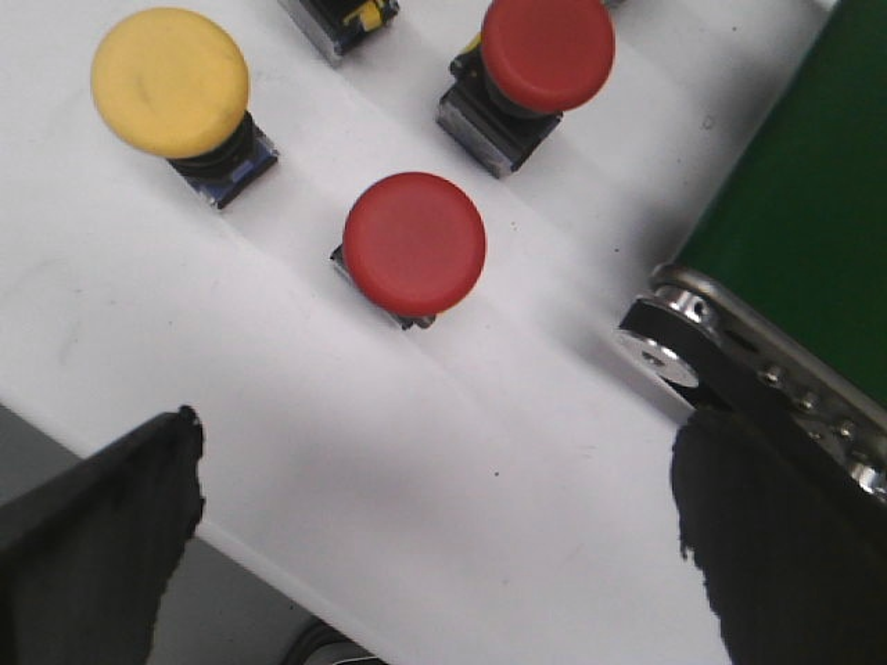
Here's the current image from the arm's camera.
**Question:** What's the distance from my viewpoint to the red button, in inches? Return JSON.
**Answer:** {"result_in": 7}

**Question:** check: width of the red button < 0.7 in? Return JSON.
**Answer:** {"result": false}

